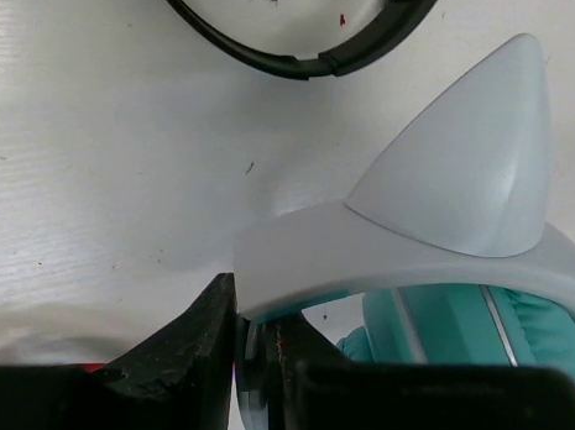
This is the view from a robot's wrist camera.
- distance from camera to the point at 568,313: 12 cm
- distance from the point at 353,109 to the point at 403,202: 16 cm
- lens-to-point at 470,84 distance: 10 cm
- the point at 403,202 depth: 11 cm
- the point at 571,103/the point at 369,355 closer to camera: the point at 369,355
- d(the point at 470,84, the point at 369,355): 8 cm
